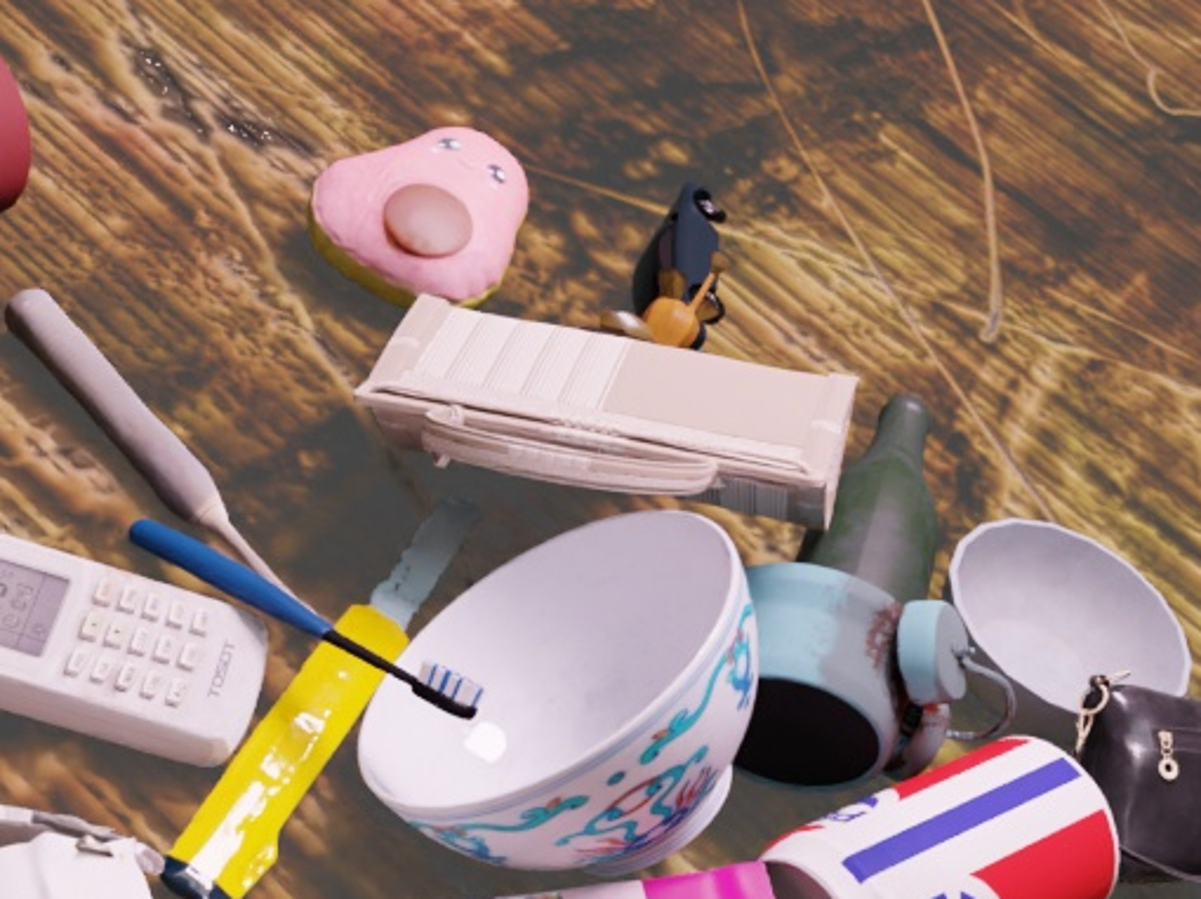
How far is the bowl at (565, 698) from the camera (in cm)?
72.9
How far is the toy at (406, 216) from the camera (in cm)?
94.3
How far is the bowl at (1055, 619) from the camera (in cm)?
88.2
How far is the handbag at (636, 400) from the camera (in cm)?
76.4
